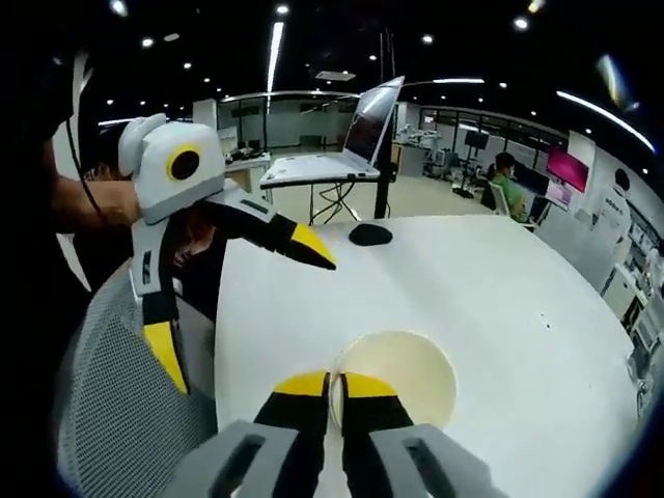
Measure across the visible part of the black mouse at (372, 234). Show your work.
Real span ≈ 10.4 cm
Opposite edges: (349, 234), (391, 234)
Span in the image = 391 - 349 = 42 px
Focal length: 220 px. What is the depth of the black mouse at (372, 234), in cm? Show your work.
Distance = focal length × real span / span in the image = 220 × 10.4 / 42 = 54.5 cm
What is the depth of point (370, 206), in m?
2.623
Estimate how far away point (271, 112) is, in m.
4.590
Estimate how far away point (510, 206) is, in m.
1.413
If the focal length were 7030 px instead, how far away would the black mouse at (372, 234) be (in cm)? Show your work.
Distance = focal length × real span / span in the image = 7030 × 10.4 / 42 = 1740.8 cm
